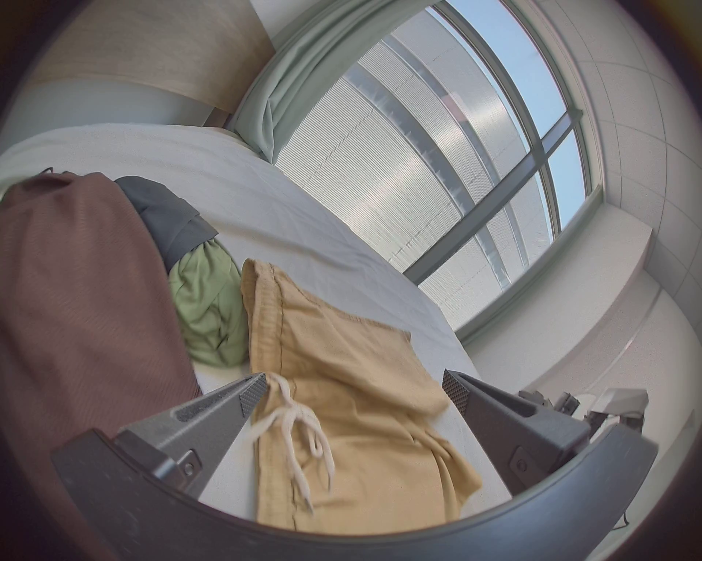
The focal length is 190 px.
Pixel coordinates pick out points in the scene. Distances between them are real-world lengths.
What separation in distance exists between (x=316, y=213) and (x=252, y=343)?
2.292 feet

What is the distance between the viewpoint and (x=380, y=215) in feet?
3.926

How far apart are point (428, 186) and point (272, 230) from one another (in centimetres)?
114.3

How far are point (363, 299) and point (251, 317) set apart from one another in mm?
350

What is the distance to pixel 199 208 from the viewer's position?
0.246 metres

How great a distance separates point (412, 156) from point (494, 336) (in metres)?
1.844

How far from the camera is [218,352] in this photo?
0.150 meters

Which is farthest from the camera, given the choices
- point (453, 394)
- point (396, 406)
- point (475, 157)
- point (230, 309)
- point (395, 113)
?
point (475, 157)

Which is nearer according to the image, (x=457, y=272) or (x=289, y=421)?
(x=289, y=421)

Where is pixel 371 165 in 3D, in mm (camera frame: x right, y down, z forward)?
(120, -681, 1003)

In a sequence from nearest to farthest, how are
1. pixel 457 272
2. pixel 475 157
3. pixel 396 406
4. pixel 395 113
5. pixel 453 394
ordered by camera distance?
pixel 453 394
pixel 396 406
pixel 395 113
pixel 475 157
pixel 457 272

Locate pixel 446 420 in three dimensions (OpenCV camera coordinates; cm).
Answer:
(22.5, 32.8, 35.1)

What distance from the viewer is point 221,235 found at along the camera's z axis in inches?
10.04

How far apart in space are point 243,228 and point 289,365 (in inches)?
10.01

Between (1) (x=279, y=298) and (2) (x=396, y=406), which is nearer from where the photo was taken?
(1) (x=279, y=298)

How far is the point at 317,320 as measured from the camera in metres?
0.199

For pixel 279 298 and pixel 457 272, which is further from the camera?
pixel 457 272

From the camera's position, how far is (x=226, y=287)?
0.567 feet

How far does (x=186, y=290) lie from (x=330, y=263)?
1.220 feet

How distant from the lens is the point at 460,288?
1.560 m

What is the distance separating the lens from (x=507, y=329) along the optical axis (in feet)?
5.071

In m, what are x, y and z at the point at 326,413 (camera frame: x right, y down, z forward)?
(-0.026, 0.141, 0.175)

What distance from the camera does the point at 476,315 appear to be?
1730 millimetres
